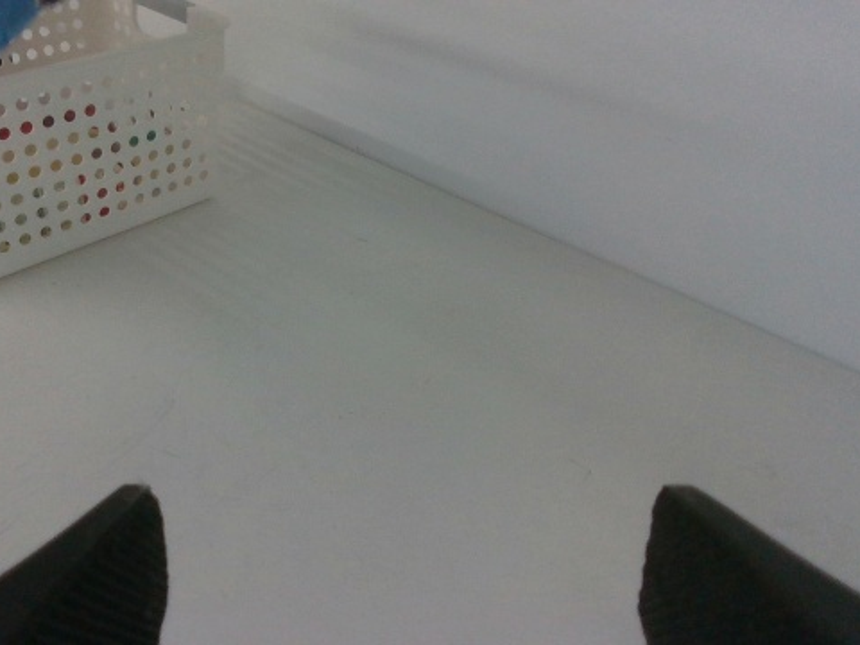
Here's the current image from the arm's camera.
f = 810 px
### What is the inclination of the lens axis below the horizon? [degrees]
35 deg

